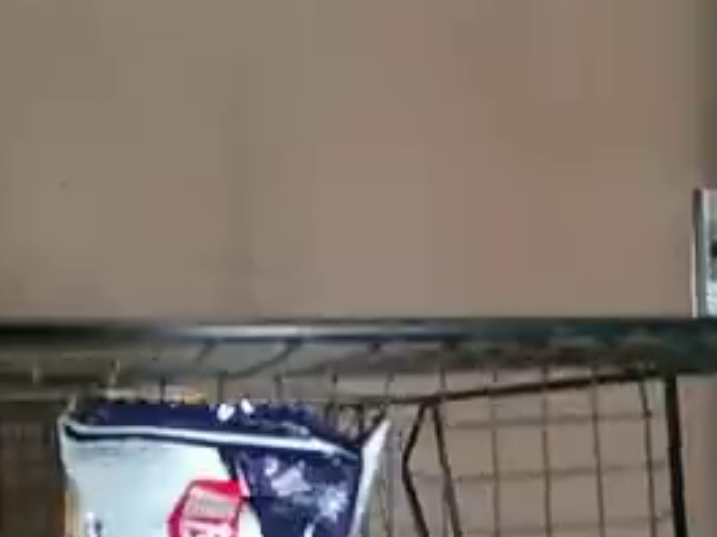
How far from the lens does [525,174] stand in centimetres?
64.9

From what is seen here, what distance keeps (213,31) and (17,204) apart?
0.15 m

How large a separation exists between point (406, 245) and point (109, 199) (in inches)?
6.76

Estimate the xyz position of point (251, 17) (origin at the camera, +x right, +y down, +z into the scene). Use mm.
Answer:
(-63, -143, 617)

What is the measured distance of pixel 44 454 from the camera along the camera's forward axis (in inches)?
20.79

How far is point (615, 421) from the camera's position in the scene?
64.2 cm

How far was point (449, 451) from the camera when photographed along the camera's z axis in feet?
2.00

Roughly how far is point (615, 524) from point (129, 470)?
0.56 meters

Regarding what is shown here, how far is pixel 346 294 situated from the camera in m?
0.61

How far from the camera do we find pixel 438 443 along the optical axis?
0.61m

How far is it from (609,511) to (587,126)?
0.771ft

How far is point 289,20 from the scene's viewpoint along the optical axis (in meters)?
0.62

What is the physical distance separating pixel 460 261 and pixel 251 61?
16.8cm

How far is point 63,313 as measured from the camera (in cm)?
56.2

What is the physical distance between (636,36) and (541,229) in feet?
0.46

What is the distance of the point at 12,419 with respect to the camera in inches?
20.77

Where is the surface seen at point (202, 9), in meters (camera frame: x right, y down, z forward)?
(-0.090, -0.147, 0.610)

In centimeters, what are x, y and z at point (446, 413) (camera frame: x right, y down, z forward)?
(5.0, 8.6, 61.3)
